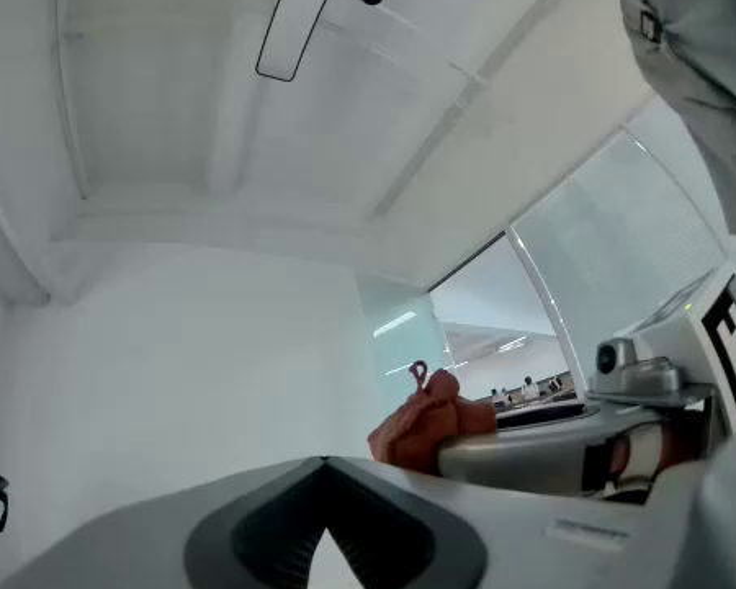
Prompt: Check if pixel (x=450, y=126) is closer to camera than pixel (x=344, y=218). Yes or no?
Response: yes

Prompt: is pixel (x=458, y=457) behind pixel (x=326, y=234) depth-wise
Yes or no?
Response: no

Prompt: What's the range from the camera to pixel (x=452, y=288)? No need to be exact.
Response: 2.3 meters

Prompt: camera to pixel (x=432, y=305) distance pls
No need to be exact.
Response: 2.3 meters

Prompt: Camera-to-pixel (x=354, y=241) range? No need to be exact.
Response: 2.3 meters

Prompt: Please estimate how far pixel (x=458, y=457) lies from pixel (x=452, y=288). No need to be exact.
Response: 2.3 meters

